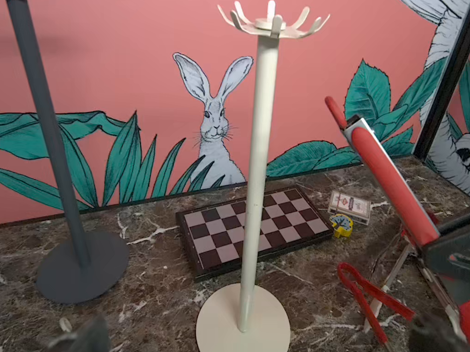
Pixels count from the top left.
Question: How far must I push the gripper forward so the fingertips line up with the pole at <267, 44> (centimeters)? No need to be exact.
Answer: About 21 cm.

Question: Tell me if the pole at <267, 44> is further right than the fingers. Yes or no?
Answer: Yes.

